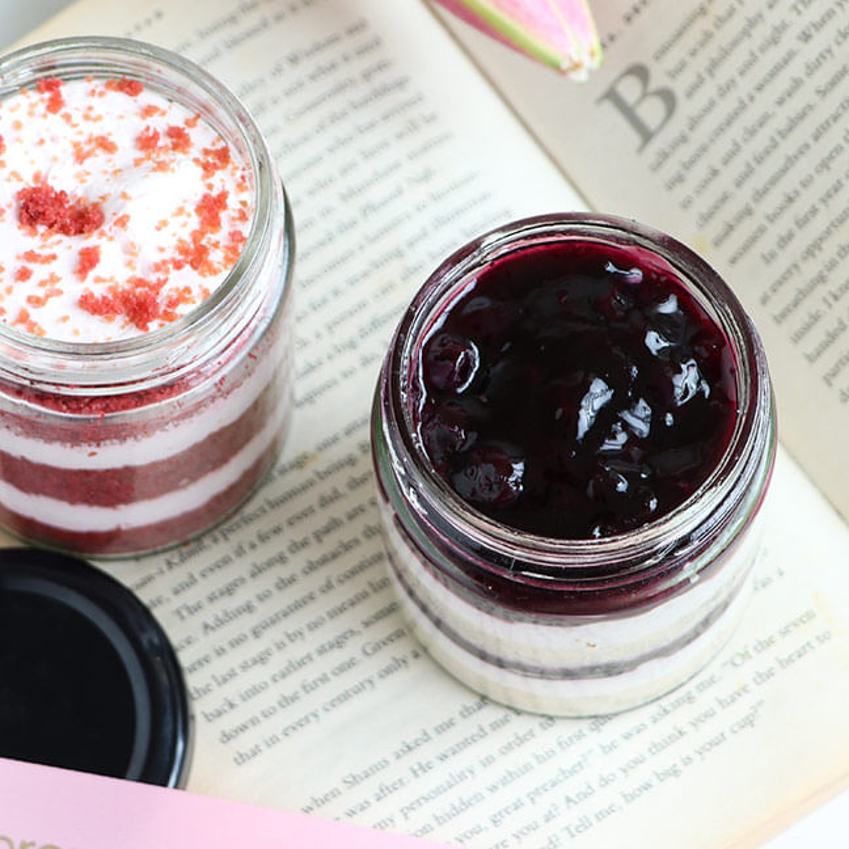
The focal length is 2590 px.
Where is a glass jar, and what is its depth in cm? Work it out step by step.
Pixel: (123, 391)
Edges: (84, 37), (123, 552)
Apparent size = sqrt((123 - 84)^2 + (552 - 37)^2) = 516 px
Actual size ≈ 9.0 cm
Distance = focal length * actual size / apparent size = 2590 * 9.0 / 516 = 45.2 cm
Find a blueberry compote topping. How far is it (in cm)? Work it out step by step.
Pixel: (575, 391)
Edges: (421, 401), (733, 383)
Apparent size = sqrt((733 - 421)^2 + (401 - 383)^2) = 313 px
Actual size ≈ 5.1 cm
Distance = focal length * actual size / apparent size = 2590 * 5.1 / 313 = 42.2 cm
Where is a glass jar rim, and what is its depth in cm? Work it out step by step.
Pixel: (619, 545)
Edges: (398, 325), (747, 467)
Apparent size = sqrt((747 - 398)^2 + (467 - 325)^2) = 377 px
Actual size ≈ 6.2 cm
Distance = focal length * actual size / apparent size = 2590 * 6.2 / 377 = 42.6 cm
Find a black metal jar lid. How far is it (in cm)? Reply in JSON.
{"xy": [18, 668], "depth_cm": 47.6}
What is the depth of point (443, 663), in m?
0.481
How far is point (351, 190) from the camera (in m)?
0.518
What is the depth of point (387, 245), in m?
0.514
